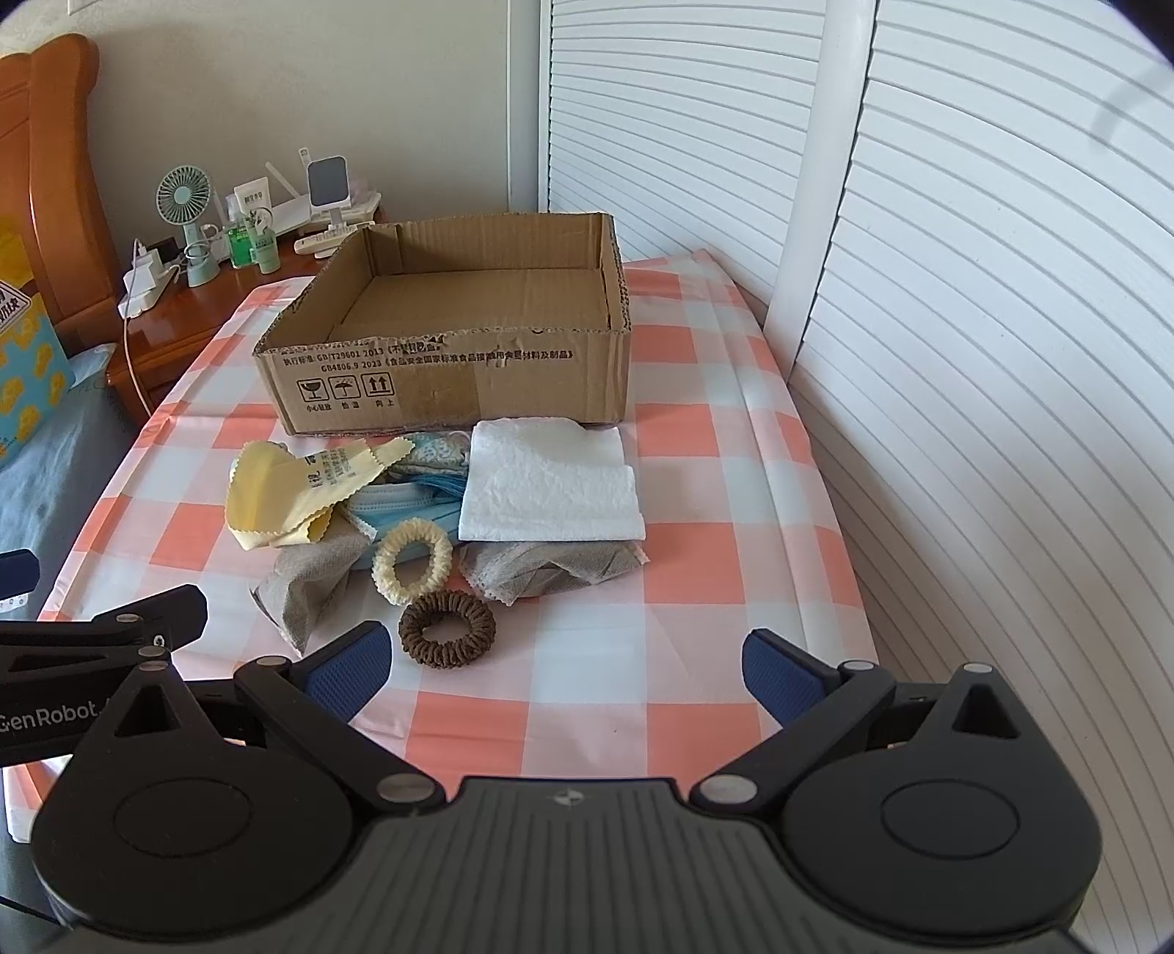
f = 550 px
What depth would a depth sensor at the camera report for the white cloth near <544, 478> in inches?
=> 12.2 inches
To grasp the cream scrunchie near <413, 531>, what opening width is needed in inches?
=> 1.8 inches
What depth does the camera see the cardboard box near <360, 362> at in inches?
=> 12.8 inches
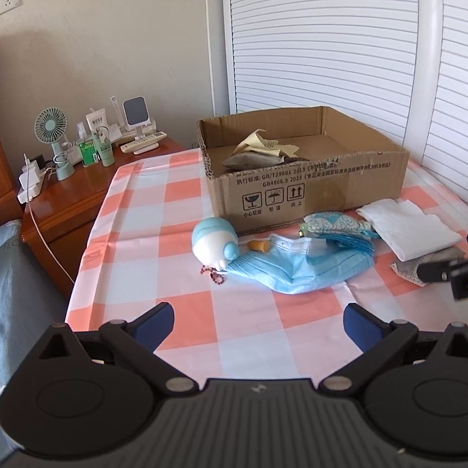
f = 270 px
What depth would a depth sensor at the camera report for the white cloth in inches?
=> 10.0 inches
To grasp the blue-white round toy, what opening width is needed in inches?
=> 1.7 inches
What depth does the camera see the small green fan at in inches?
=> 20.1 inches
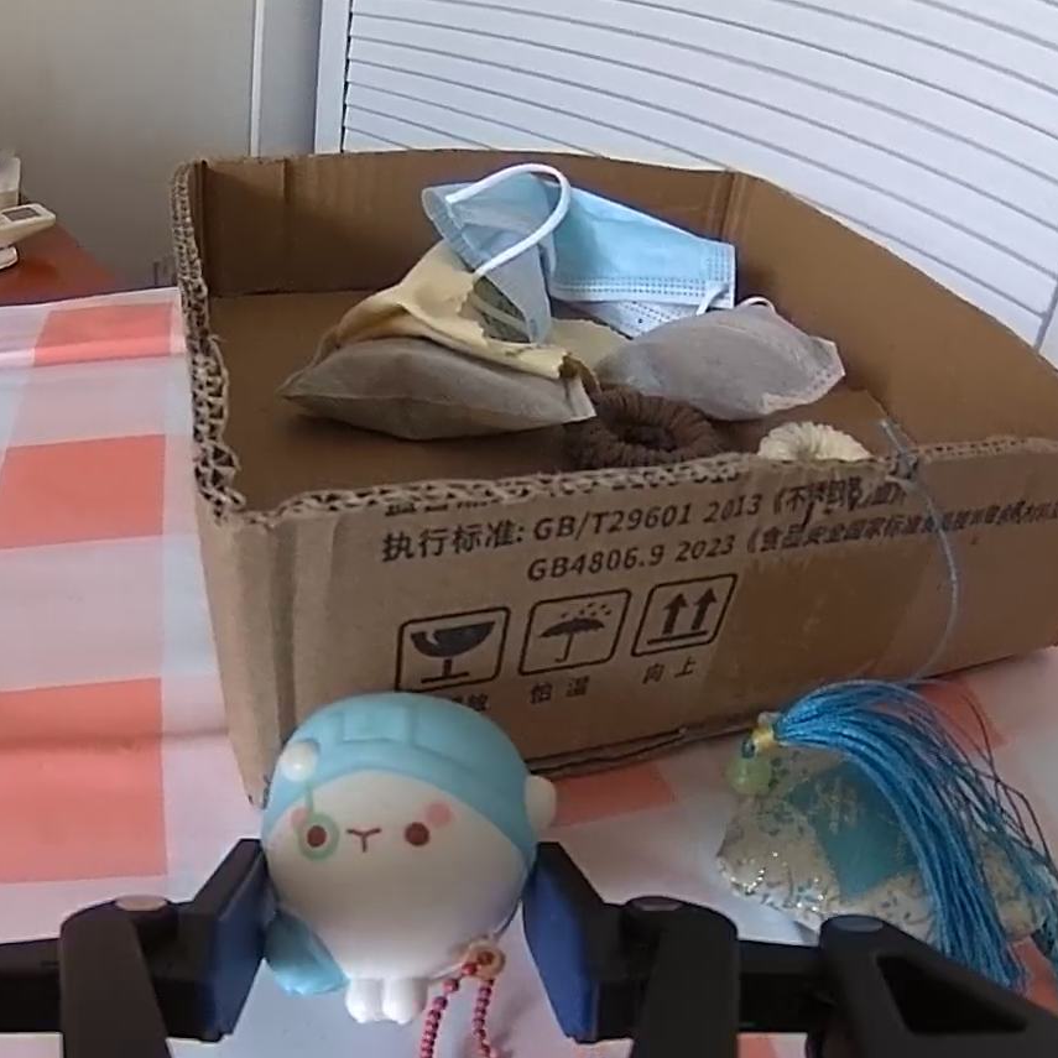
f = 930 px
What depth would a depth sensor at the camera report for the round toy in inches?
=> 5.1 inches
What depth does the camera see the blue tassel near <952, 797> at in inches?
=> 6.3 inches
